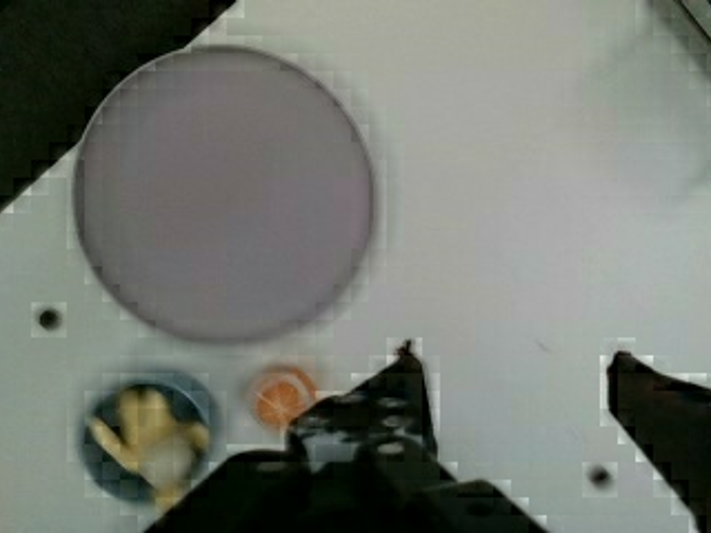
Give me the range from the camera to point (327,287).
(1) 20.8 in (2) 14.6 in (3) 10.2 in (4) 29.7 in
(1)
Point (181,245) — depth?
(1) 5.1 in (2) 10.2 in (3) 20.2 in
(3)
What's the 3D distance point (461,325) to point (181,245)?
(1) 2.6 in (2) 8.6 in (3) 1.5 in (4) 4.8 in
(2)
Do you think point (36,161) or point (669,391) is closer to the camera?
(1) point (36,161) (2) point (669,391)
(2)
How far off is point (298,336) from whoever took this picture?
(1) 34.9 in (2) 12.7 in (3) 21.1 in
(3)
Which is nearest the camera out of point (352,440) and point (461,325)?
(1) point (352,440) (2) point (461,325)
(1)
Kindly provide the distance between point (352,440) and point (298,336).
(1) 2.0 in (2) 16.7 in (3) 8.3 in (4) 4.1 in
(2)
